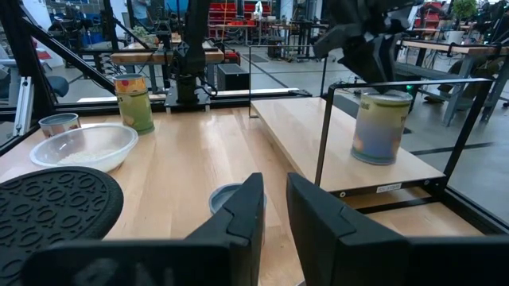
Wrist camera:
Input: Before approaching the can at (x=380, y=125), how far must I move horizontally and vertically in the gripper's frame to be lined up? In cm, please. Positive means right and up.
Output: [16.9, -4.7]
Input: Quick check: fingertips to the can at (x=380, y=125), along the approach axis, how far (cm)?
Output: 24.9
